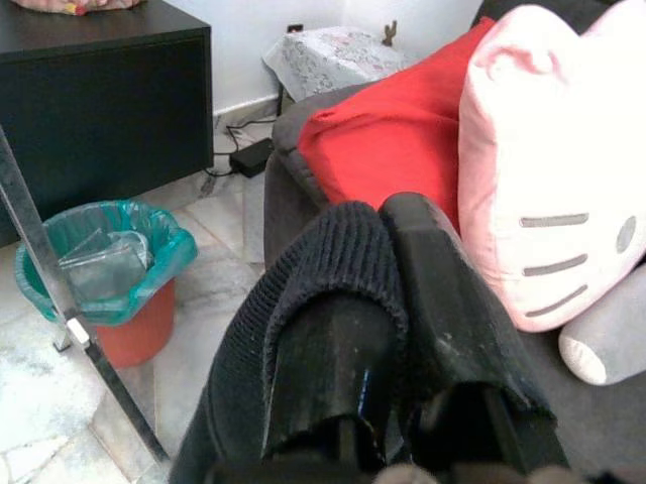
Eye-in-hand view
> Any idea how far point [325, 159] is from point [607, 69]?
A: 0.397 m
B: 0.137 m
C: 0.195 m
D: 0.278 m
D
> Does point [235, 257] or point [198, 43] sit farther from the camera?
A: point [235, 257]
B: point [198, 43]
A
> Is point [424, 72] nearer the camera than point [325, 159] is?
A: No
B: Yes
A
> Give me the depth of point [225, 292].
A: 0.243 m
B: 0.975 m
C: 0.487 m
B
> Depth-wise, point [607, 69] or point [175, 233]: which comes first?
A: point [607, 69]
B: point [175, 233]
A
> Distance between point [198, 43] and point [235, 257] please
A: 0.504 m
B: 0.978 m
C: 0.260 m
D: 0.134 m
A
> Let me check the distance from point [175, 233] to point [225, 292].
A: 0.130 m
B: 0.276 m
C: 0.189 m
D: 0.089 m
B
